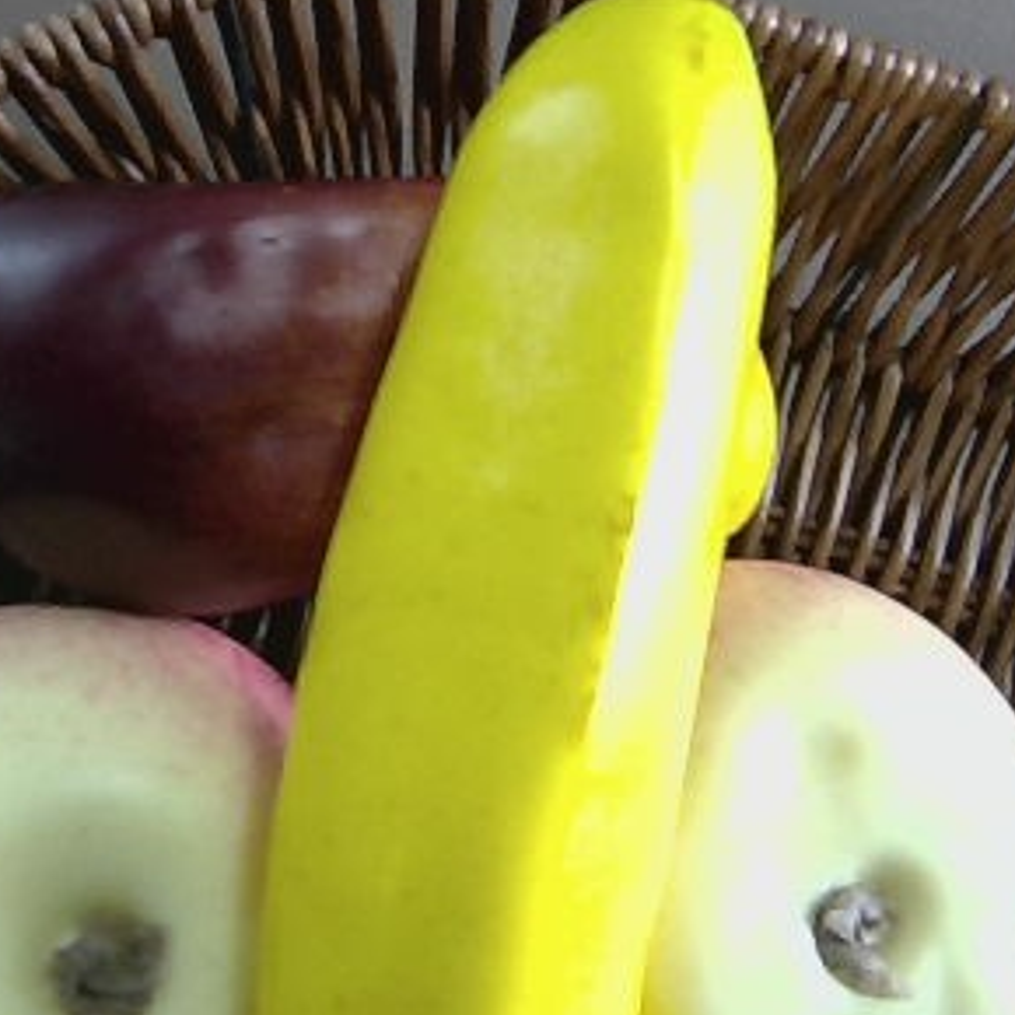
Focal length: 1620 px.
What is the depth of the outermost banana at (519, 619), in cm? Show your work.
True size ≈ 4.2 cm
Edge pixels: (323, 583), (701, 654)
Size in the image = √((701 - 323)² + (654 - 583)²) = 385 px
Depth = focal length × true size / size in the image = 1620 × 4.2 / 385 = 17.7 cm
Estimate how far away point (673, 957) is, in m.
0.187
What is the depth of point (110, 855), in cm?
18.5
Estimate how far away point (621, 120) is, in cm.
17.4
